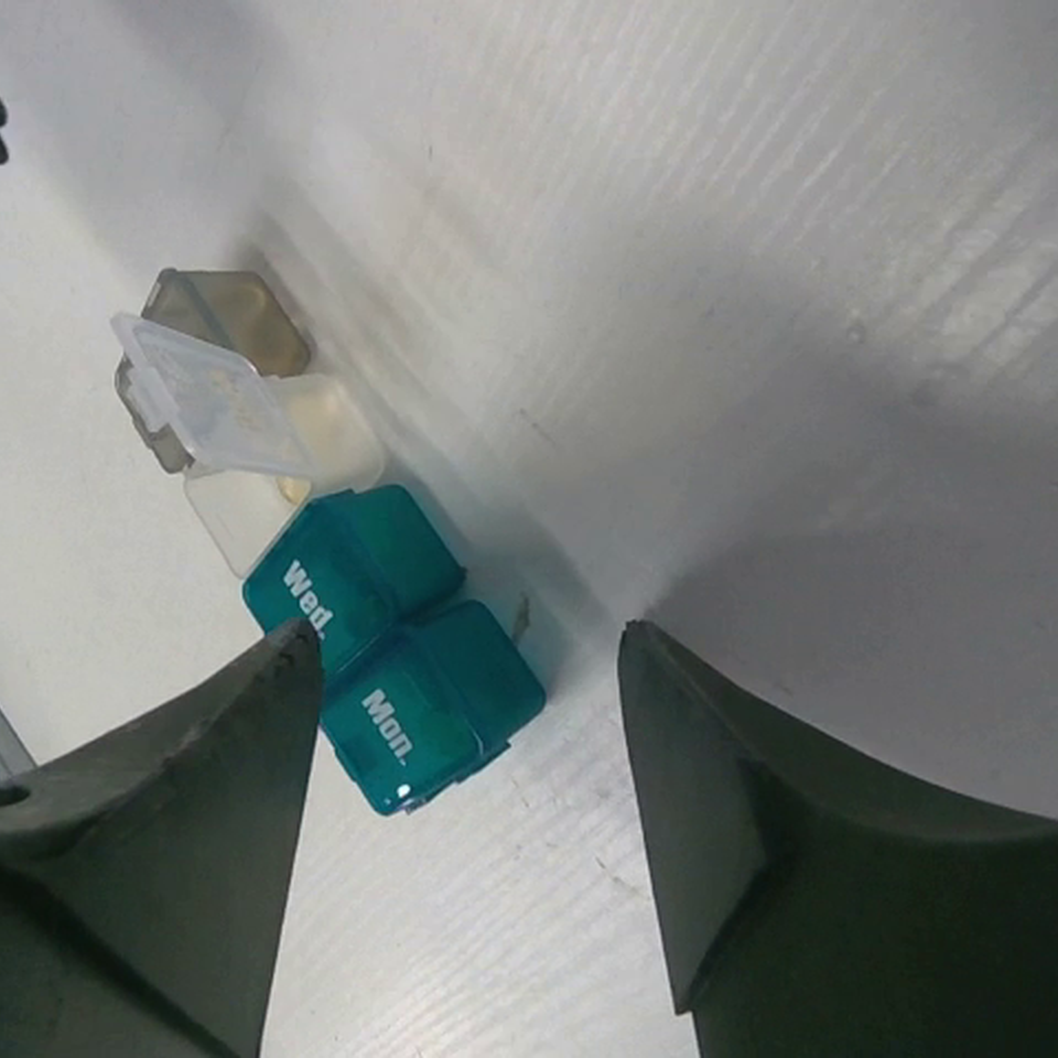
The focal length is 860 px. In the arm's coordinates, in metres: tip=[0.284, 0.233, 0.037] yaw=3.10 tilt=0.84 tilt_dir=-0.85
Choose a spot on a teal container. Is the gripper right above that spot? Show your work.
Teal container: at (360, 560)
Going straight down, the gripper lands at: (536, 601)
Gap right in the image: about -0.024 m
Gap up in the image: about 0.009 m
Image right, in the arm's axes = (cos(yaw), sin(yaw)) = (cos(3.10), sin(3.10)) = (-0.999, 0.042)
Image up, in the arm's axes = (-sin(yaw), cos(yaw)) = (-0.042, -0.999)
Move = gap right * image right + gap up * image up = -0.024 * (-0.999, 0.042) + 0.009 * (-0.042, -0.999) = (0.024, -0.010) m
New position = tip + move = (0.284, 0.233) + (0.024, -0.010) = (0.308, 0.223) m
Length of the move = sqrt(0.024^2 + (-0.010)^2) = 0.026 m
Lined up (within 0.02 m)? 0.026 >= 0.02, so no
